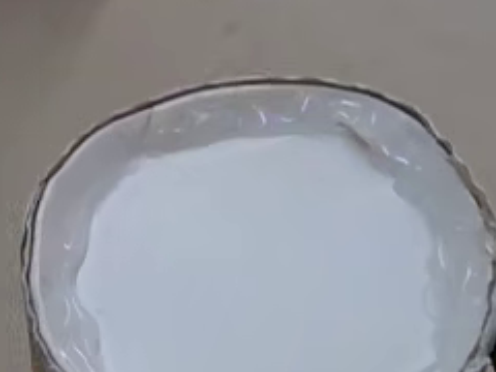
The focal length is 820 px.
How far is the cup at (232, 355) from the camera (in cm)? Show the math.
Actual size ≈ 4.6 cm
Edge pixels: (34, 355), (488, 355)
Apparent size = 488 - 34 = 454 px
Distance from the camera = focal length * actual size / apparent size = 820 * 4.6 / 454 = 8.3 cm
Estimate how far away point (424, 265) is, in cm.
8.6
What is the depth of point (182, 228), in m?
0.092
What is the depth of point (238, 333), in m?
0.082
